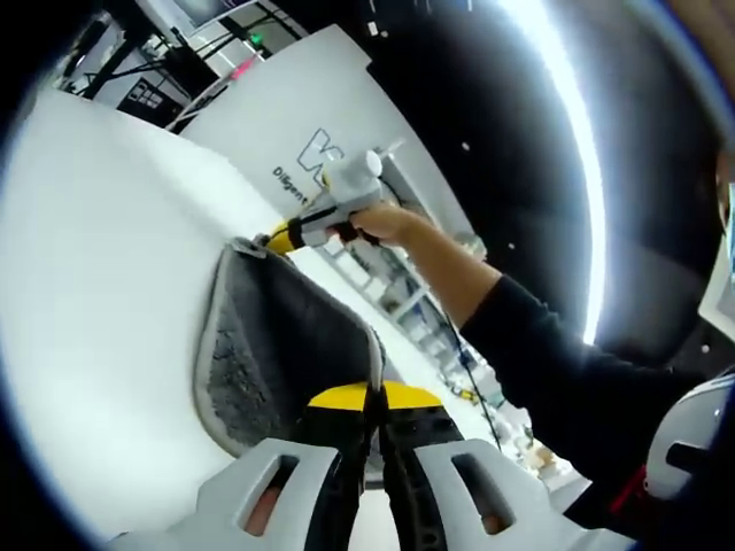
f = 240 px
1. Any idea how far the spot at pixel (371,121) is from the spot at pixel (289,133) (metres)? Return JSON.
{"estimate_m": 0.98}
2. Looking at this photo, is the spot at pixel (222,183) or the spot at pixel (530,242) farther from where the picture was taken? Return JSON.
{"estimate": "spot at pixel (530,242)"}
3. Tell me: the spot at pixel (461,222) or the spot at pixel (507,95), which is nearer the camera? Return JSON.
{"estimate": "spot at pixel (507,95)"}
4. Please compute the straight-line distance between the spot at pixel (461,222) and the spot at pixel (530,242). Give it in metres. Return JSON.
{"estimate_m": 1.14}
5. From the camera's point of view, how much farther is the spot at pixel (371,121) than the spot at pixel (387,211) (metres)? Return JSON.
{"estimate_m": 2.18}
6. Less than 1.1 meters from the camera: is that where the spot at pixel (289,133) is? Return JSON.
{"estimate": false}
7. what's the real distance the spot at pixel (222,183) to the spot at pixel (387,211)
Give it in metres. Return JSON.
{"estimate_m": 0.42}
